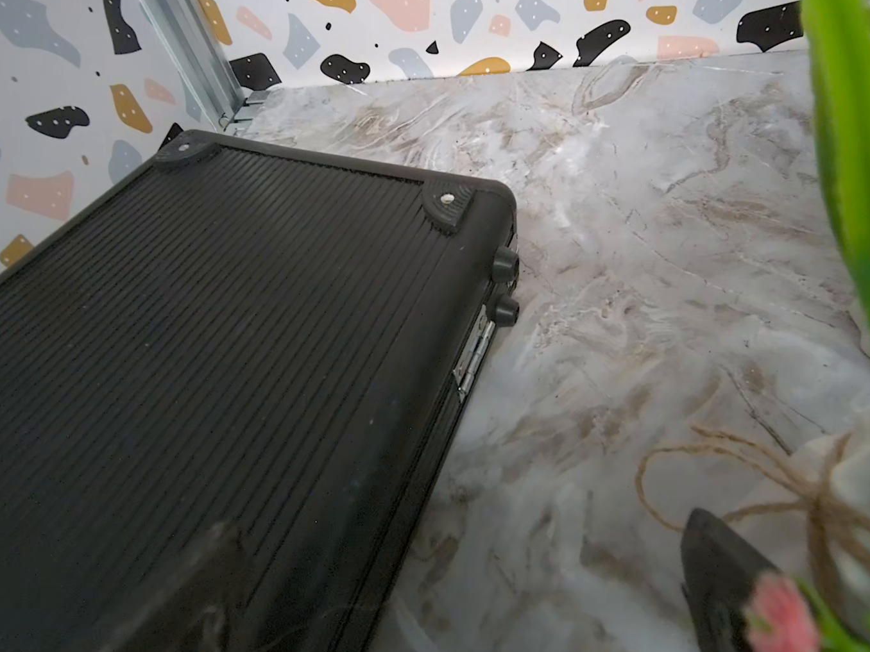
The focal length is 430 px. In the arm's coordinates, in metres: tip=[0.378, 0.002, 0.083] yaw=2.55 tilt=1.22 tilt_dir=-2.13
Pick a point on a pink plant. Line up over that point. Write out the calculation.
Pink plant: at (781, 634)
Where the gripper would land: (484, 597)
Offset right in the image ~ 0.050 m
Offset up in the image ~ -0.019 m
Image right, in the arm's axes = (cos(yaw), sin(yaw)) = (cos(2.55), sin(2.55)) = (-0.830, 0.558)
Image up, in the arm's axes = (-sin(yaw), cos(yaw)) = (-0.558, -0.830)
Move = offset right * image right + offset up * image up = 0.050 * (-0.830, 0.558) + (-0.019) * (-0.558, -0.830) = (-0.031, 0.044) m
New position = tip + move = (0.378, 0.002) + (-0.031, 0.044) = (0.347, 0.046) m
Length of the move = sqrt((-0.031)**2 + 0.044**2) = 0.054 m
Already lined up (within 0.02 m)? 0.054 >= 0.02, so no
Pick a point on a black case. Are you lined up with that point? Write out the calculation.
Black case: at (165, 431)
Where the gripper would land: (484, 597)
Offset right in the image ~ -0.096 m
Offset up in the image ~ 0.034 m
Image right, in the arm's axes = (cos(yaw), sin(yaw)) = (cos(2.55), sin(2.55)) = (-0.830, 0.558)
Image up, in the arm's axes = (-sin(yaw), cos(yaw)) = (-0.558, -0.830)
Move = offset right * image right + offset up * image up = -0.096 * (-0.830, 0.558) + 0.034 * (-0.558, -0.830) = (0.061, -0.082) m
New position = tip + move = (0.378, 0.002) + (0.061, -0.082) = (0.439, -0.080) m
Length of the move = sqrt(0.061**2 + (-0.082)**2) = 0.102 m
Lined up (within 0.02 m)? 0.102 >= 0.02, so no
